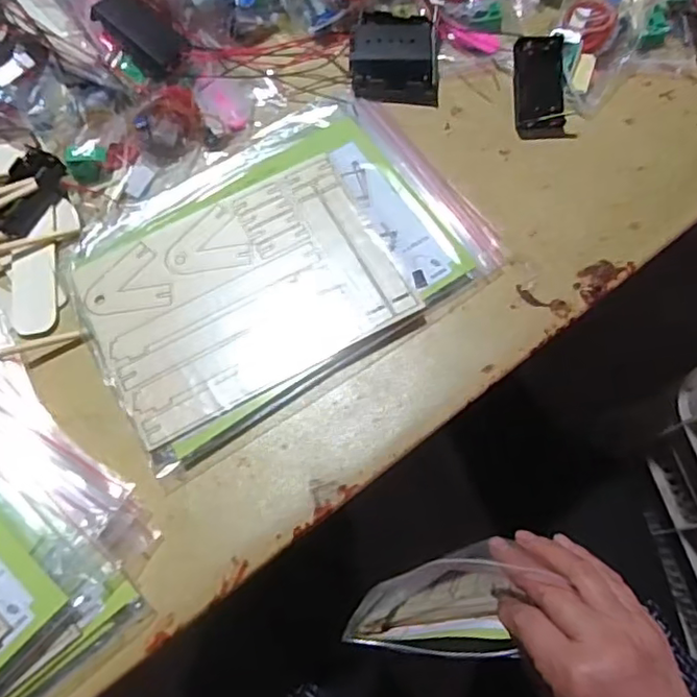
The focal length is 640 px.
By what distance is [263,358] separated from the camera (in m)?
0.376

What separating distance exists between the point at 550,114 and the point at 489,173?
59mm

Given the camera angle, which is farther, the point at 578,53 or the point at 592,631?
the point at 578,53

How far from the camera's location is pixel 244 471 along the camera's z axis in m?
0.364

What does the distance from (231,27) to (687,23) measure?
322mm

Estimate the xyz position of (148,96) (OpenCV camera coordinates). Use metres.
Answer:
(-0.131, -0.165, 0.420)

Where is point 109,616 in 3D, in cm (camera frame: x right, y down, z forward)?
(-12.2, 13.7, 32.8)

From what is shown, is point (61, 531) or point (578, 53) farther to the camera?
point (578, 53)

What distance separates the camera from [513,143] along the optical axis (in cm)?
43.9

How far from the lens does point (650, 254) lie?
1.330 feet

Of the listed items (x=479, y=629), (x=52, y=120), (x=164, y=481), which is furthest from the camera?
(x=52, y=120)

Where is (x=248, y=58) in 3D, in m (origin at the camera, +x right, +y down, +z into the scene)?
(-0.069, -0.202, 0.448)

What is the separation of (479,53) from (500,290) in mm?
182

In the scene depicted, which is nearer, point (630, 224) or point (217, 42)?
point (630, 224)

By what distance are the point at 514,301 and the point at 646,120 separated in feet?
0.532

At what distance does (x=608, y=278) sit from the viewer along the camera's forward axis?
400 mm

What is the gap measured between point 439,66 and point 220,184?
0.584 ft

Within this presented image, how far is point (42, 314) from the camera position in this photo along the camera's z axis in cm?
40.1

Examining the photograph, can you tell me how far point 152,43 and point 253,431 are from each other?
0.883 ft

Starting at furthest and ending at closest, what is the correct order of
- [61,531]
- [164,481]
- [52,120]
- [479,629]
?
[52,120]
[479,629]
[164,481]
[61,531]

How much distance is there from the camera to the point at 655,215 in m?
0.409

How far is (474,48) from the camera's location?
456 mm

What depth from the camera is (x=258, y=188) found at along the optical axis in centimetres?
41.5
